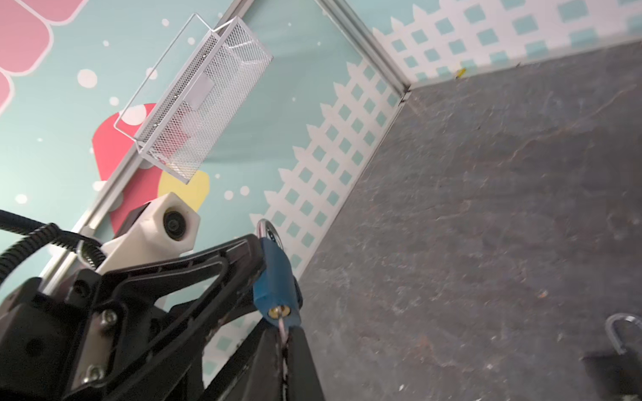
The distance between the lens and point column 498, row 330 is 35.0 cm.
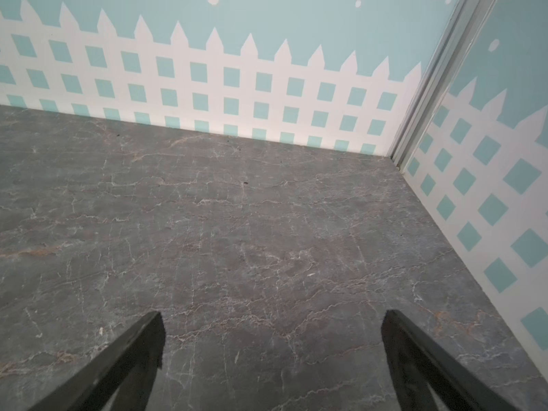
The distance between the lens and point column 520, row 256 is 27.0 cm.
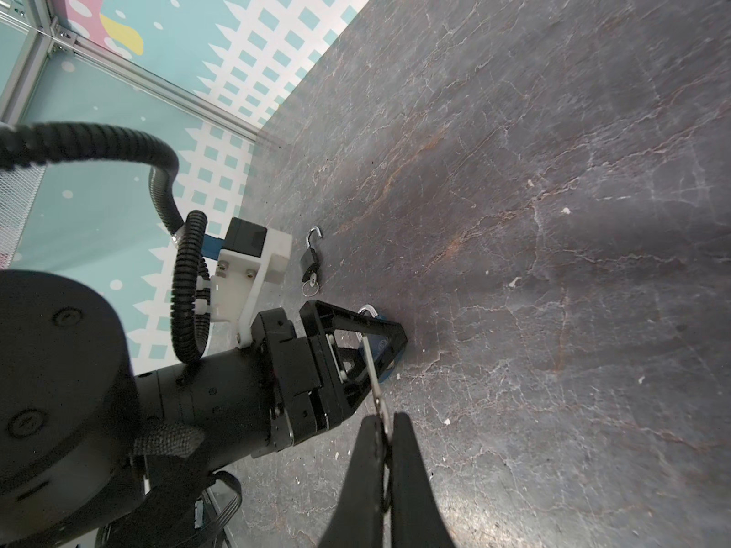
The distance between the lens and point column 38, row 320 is 9.7 cm.
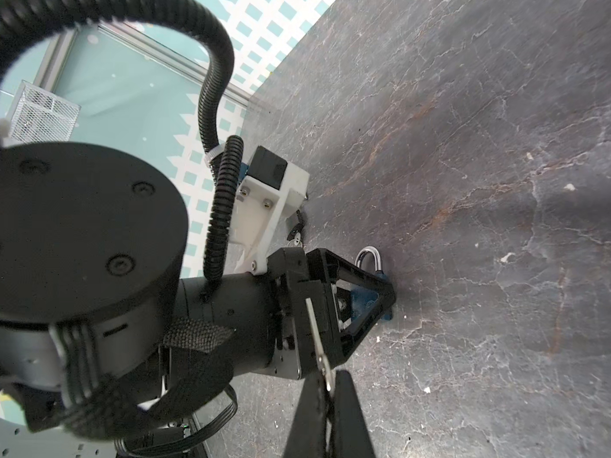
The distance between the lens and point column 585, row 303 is 12.9 cm.
